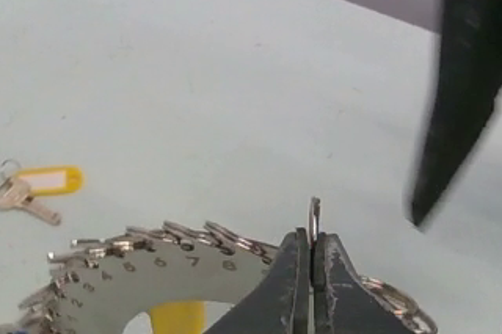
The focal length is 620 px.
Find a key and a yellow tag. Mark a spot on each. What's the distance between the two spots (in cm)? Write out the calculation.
Key: pixel (11, 195), depth ~ 42.0 cm
Yellow tag: pixel (50, 181), depth ~ 43.5 cm
Difference across the image ~ 2.2 cm
Depth difference = 43.5 - 42.0 = 1.5 cm
Total distance = sqrt(difference across the image**2 + depth difference**2) = sqrt(2.2**2 + 1.5**2) = 2.7 cm
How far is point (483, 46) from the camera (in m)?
0.188
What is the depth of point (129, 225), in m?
0.424
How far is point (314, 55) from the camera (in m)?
0.622
